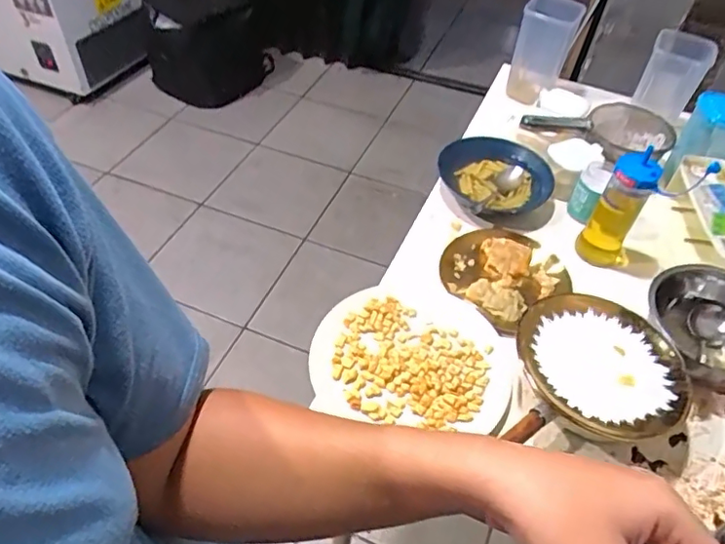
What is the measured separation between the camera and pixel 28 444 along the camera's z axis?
0.20m

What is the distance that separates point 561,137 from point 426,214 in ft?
0.95

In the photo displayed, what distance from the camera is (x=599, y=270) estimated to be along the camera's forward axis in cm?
86.4

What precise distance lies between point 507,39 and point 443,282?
2.14 m

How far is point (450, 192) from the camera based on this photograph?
936 millimetres

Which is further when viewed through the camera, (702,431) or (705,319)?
(705,319)

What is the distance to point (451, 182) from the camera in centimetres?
94.8

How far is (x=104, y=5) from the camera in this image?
7.013 ft

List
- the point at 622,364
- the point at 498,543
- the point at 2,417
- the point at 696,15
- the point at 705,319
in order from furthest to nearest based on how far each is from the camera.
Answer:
the point at 696,15, the point at 498,543, the point at 705,319, the point at 622,364, the point at 2,417

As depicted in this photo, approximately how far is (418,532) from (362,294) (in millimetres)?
812

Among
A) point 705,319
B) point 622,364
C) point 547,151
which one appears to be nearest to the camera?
point 622,364

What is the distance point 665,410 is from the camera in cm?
63.5

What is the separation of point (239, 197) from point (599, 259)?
147.6 centimetres

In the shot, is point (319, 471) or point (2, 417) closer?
point (2, 417)

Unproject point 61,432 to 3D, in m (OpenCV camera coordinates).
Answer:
(-0.116, 0.062, 0.215)

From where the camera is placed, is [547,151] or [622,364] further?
[547,151]

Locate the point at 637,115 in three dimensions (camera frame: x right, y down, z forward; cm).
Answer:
(51.3, -29.2, 104.1)

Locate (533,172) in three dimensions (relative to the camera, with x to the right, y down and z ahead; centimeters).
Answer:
(30.2, -17.7, 98.7)

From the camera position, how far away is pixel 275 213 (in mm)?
2097

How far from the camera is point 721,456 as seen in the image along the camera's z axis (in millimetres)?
685

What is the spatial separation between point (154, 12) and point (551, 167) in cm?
177.5

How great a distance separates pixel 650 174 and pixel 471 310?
305 millimetres

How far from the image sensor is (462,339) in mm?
757
